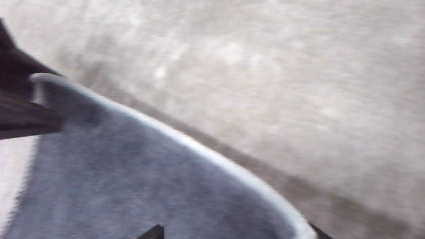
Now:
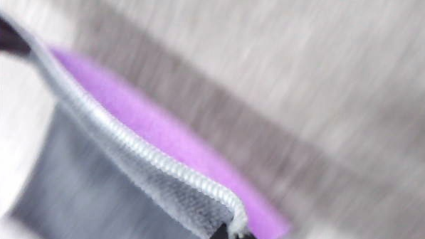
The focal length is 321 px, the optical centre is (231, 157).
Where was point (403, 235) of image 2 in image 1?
out of view
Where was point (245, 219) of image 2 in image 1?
moved
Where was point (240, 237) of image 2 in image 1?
on the gripper
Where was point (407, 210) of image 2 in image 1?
out of view
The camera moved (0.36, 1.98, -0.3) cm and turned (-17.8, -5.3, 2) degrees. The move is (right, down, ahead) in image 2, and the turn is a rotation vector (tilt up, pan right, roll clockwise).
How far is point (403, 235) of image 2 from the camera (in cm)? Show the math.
Match in image 1: out of view, so can't triangulate
Depth by eye ≈ 12.5 cm
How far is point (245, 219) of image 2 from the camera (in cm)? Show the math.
Match in image 1: it moved, so can't triangulate
Depth by eye ≈ 11.9 cm
